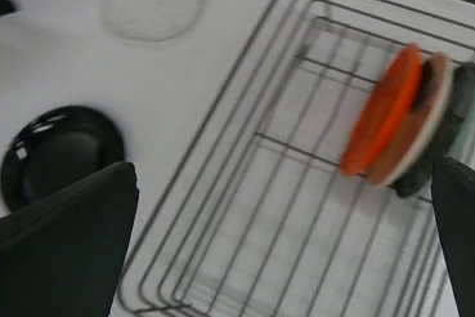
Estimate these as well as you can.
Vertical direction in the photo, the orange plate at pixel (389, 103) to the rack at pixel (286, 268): down.
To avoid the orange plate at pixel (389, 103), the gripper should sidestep left.
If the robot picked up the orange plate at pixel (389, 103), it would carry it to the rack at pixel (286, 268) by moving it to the left in the frame.
